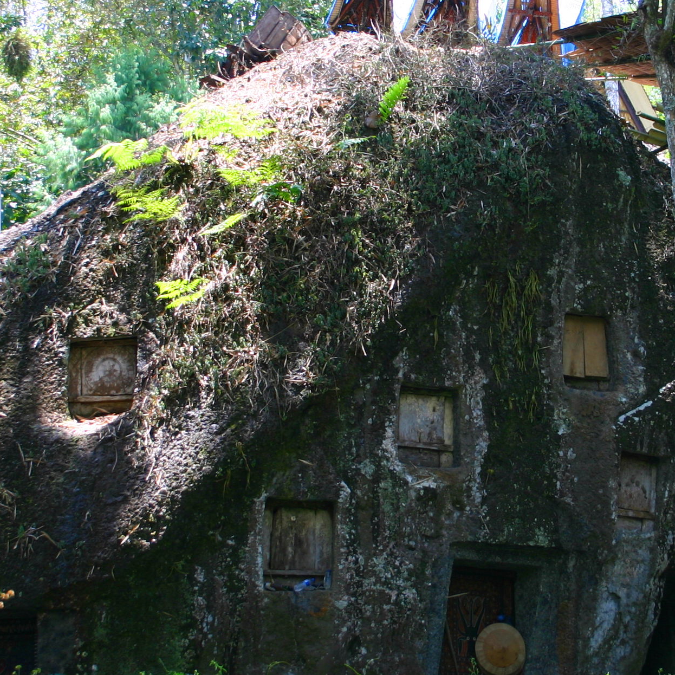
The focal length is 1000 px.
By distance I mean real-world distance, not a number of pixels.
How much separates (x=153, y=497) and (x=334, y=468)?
5.27 feet

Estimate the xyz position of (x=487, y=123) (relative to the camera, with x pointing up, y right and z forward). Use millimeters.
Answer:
(2263, 1580, 10481)

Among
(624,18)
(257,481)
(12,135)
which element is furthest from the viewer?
(12,135)

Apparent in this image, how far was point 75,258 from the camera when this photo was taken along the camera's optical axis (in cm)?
987

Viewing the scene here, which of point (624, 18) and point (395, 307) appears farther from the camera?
point (624, 18)

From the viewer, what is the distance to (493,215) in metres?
9.97

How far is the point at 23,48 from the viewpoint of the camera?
20.8 metres

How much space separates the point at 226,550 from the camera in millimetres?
8930

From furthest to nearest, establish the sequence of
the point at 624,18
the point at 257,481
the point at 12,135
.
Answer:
the point at 12,135 > the point at 624,18 > the point at 257,481

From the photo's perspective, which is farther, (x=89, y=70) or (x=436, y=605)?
(x=89, y=70)

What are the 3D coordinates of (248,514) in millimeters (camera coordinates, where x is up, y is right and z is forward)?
(-1560, -779, 9003)

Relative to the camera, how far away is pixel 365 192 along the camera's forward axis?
9.92m

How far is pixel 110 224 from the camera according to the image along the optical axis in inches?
396

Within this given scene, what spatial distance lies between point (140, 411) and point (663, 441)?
5087 mm

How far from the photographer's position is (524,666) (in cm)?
951

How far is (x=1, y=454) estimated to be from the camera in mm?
8990

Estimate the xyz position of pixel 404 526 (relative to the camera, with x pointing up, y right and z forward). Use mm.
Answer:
(-1728, 621, 9217)

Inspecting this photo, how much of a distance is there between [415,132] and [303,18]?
9.82 m

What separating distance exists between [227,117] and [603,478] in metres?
5.06

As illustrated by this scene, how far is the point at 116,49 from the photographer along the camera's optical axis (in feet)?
68.8

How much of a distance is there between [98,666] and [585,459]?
4.78m

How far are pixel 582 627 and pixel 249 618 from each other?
10.3 feet

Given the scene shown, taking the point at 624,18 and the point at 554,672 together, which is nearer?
the point at 554,672
